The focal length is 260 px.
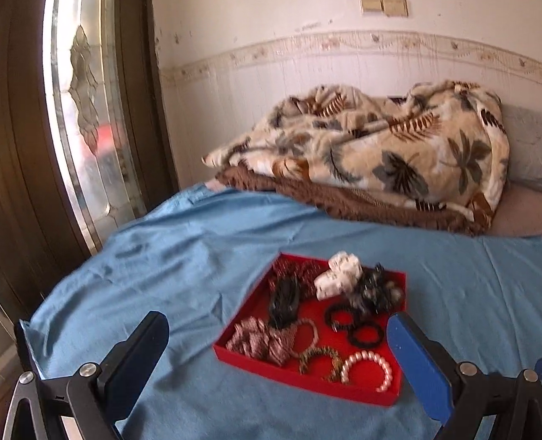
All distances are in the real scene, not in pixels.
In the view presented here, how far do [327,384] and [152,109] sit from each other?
1273mm

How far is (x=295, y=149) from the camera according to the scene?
2.415 ft

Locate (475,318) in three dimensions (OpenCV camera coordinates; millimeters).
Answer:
(340, 157, 303)

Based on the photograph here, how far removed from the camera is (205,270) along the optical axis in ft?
1.641

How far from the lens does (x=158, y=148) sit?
115.5 cm

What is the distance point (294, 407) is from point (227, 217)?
0.532 metres

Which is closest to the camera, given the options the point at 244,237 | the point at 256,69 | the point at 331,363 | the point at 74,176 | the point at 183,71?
the point at 331,363

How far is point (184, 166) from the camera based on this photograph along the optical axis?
1.293 metres

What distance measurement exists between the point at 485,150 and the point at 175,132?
128.9 cm

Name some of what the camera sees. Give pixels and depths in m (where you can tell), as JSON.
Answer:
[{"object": "white scrunchie", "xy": [338, 277], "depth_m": 0.357}, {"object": "glass door", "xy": [78, 103]}, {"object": "pearl bracelet", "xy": [367, 368]}, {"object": "checked scrunchie", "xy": [258, 341], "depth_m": 0.299}, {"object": "blue bedsheet", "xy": [180, 276], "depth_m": 0.489}, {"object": "black hair clip", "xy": [285, 301], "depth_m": 0.363}]

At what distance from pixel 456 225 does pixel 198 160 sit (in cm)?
114.8

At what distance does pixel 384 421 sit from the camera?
0.659ft

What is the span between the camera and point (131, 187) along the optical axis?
1.051 metres

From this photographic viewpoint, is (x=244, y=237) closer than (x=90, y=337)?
No

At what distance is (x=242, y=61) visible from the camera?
0.949 meters

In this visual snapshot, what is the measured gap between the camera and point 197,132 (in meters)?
1.192

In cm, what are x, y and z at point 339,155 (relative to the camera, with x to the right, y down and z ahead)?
(17.6, -16.9, 63.8)

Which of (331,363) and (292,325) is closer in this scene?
(331,363)
